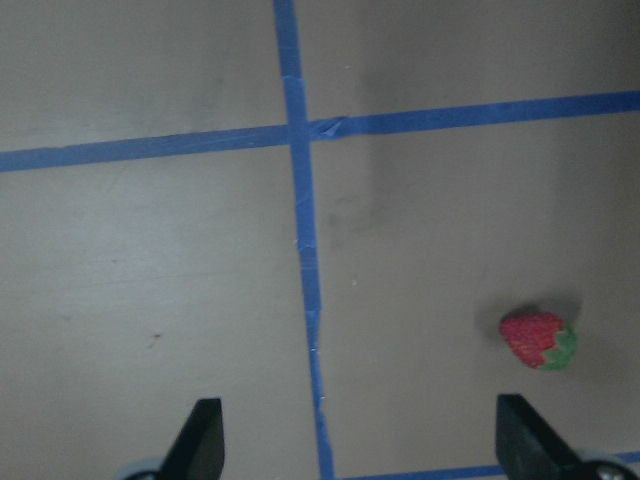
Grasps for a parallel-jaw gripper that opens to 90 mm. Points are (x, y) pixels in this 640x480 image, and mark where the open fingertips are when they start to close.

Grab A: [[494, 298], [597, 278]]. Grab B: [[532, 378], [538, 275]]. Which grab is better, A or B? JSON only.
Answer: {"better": "B", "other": "misses"}

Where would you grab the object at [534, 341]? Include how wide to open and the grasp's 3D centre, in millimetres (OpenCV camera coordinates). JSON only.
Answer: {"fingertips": [[482, 338], [582, 318]], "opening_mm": 57, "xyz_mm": [120, 50, 264]}

